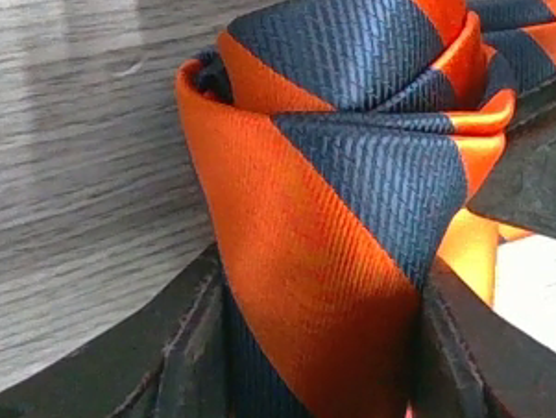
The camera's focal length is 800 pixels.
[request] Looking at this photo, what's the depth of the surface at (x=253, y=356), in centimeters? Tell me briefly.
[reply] Measured from the camera, the surface at (x=253, y=356) is 12 centimeters away.
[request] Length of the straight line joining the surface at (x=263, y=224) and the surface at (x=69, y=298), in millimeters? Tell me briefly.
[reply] The distance from the surface at (x=263, y=224) to the surface at (x=69, y=298) is 51 millimeters.
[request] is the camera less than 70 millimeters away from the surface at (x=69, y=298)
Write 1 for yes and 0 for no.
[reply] 0
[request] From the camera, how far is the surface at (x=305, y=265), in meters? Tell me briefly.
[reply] The camera is separated from the surface at (x=305, y=265) by 0.11 meters.
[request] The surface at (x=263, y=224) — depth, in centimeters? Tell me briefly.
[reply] The surface at (x=263, y=224) is at a depth of 11 centimeters.
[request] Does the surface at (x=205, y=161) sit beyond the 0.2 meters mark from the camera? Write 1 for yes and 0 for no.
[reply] 0
